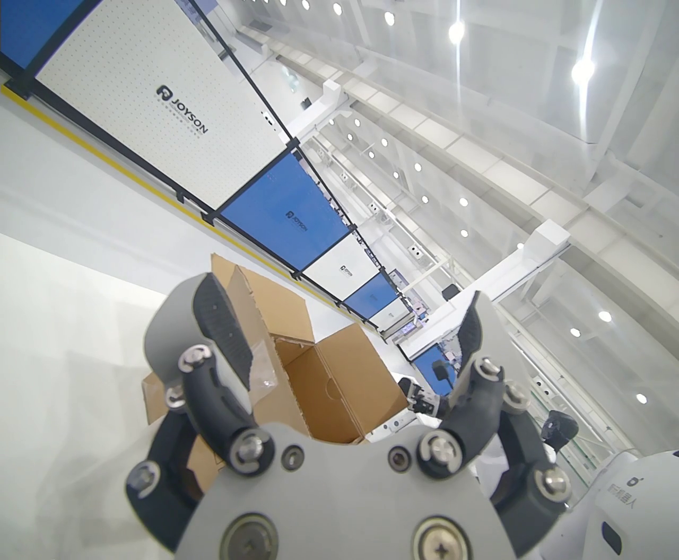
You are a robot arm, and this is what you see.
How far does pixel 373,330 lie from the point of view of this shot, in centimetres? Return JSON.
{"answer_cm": 600.6}
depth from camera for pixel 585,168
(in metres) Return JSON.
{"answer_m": 4.040}
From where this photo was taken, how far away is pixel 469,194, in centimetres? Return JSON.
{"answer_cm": 584.0}
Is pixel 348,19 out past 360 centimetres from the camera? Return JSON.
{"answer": true}
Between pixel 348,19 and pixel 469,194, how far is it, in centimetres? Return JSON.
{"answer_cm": 518.4}
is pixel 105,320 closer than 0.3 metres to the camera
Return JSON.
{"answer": false}
